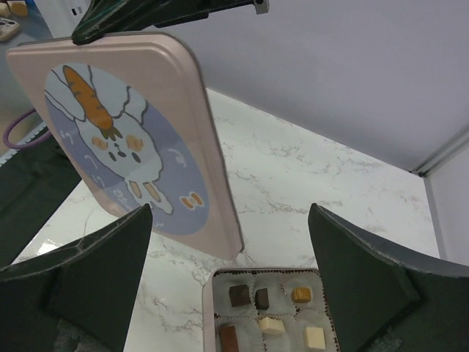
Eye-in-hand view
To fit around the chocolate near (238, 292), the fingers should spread 0.028 m.
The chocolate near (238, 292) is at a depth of 0.412 m.
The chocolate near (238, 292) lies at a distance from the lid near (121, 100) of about 0.329 m.
